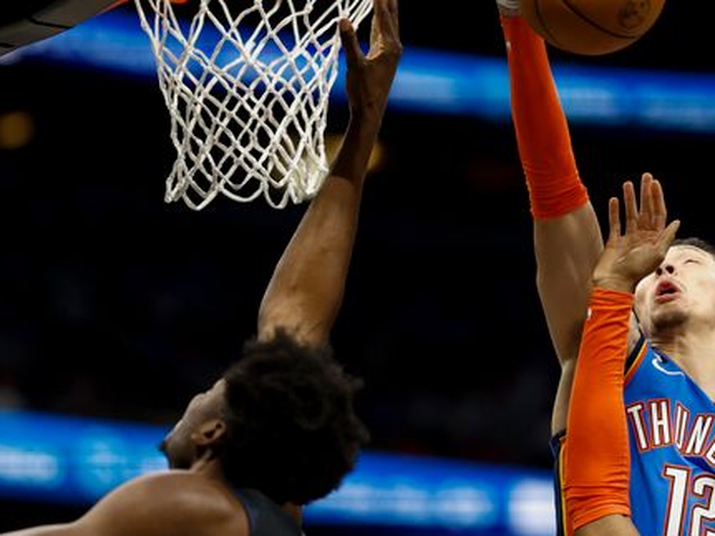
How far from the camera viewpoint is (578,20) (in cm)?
707

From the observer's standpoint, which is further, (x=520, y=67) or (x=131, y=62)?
(x=131, y=62)

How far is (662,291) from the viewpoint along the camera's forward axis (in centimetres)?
815

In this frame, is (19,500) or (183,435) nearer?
(183,435)

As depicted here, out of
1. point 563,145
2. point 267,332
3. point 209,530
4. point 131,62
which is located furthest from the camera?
point 131,62

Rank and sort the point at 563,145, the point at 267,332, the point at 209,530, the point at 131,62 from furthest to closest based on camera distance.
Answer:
the point at 131,62
the point at 563,145
the point at 267,332
the point at 209,530

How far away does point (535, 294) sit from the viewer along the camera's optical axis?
3047 centimetres

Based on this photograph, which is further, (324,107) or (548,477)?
(548,477)

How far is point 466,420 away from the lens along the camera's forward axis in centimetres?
2706

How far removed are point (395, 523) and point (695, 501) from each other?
700 inches

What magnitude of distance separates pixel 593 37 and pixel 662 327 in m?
1.20

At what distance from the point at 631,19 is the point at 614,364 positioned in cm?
71

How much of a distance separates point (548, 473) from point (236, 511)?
2036 cm

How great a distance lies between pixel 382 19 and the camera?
288 inches

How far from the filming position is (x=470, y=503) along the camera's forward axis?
2539 centimetres

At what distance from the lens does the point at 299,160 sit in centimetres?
809

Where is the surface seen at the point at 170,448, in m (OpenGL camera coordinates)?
(-0.32, -0.31, -5.92)

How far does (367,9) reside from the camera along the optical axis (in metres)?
8.41

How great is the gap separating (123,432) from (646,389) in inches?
635

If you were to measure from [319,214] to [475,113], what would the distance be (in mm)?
21438

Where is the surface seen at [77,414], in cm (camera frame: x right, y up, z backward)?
(-190, -99, -2370)

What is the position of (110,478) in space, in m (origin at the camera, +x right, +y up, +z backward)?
(-1.67, -1.43, -23.62)

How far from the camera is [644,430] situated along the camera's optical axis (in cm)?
760
